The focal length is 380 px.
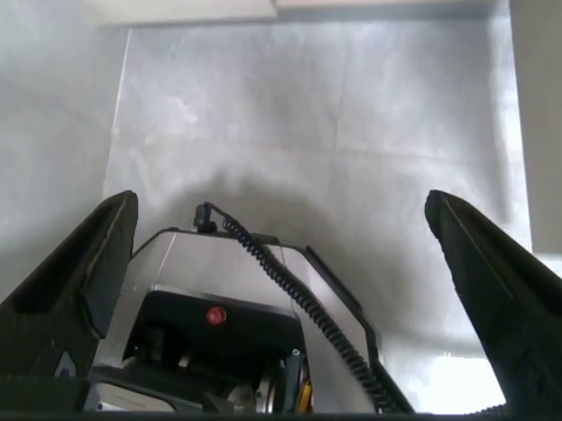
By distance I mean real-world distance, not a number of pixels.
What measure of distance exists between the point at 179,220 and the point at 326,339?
49.3cm

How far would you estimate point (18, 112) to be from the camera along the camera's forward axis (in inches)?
27.45

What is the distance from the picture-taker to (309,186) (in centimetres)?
80.3

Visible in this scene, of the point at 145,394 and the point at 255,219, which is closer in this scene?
the point at 145,394

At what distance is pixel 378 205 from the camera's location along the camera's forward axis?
2.494 feet

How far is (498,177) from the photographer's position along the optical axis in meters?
0.705

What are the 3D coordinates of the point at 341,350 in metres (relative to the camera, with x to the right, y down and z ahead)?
(0.079, 0.185, 0.511)

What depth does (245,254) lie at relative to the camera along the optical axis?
22.05 inches

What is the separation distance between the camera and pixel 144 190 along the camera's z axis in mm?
924

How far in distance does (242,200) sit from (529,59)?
553 mm

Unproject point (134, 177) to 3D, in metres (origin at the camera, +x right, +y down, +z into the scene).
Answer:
(-0.369, -0.084, 0.937)

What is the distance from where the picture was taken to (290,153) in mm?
822

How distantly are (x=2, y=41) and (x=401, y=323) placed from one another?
89.7cm

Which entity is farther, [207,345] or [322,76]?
[322,76]

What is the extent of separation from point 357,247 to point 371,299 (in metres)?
0.106

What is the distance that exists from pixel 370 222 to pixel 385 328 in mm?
205

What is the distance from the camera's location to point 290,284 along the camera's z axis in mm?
534

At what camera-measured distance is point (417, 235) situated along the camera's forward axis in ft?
2.412

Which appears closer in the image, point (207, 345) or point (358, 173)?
point (207, 345)

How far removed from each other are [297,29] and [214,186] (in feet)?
1.278

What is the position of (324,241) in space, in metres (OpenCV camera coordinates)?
(0.088, 0.063, 0.788)
